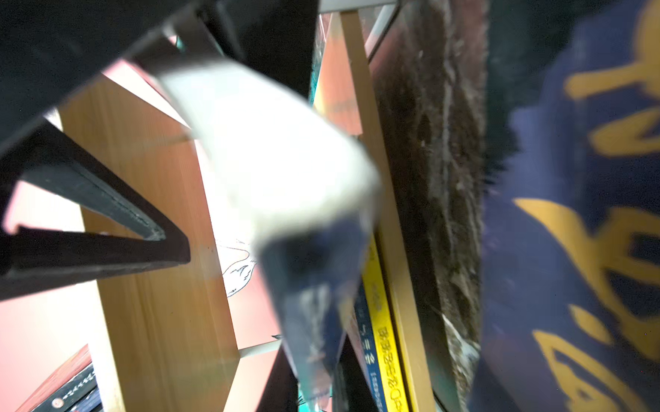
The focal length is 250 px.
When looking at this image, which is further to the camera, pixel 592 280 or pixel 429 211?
pixel 429 211

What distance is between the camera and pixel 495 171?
0.271ft

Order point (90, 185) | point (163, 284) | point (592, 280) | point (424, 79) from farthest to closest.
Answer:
point (163, 284) > point (424, 79) > point (90, 185) > point (592, 280)

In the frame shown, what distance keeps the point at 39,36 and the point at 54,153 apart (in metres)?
0.074

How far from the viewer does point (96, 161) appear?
9.3 cm

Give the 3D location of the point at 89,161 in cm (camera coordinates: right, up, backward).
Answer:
(-9.1, 1.6, -9.0)

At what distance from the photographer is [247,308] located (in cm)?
49.5

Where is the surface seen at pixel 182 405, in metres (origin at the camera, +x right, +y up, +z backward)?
(-0.110, -0.140, -0.186)

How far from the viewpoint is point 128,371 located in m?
0.142

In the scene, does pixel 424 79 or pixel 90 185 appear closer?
pixel 90 185

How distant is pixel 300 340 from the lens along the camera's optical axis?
0.065 meters

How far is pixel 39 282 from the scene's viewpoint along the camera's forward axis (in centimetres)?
6.2

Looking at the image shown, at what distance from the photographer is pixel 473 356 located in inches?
6.00

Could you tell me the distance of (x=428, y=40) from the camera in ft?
0.429

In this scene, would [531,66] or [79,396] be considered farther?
[79,396]

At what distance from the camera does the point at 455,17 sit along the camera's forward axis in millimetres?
110

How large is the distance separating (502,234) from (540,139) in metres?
0.031

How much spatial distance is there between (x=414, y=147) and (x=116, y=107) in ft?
0.693

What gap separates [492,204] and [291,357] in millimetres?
77

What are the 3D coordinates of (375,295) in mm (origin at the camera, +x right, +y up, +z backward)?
(27, -51, -156)

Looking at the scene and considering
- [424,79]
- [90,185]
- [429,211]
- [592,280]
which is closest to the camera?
[592,280]

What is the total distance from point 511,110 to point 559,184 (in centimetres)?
2.2
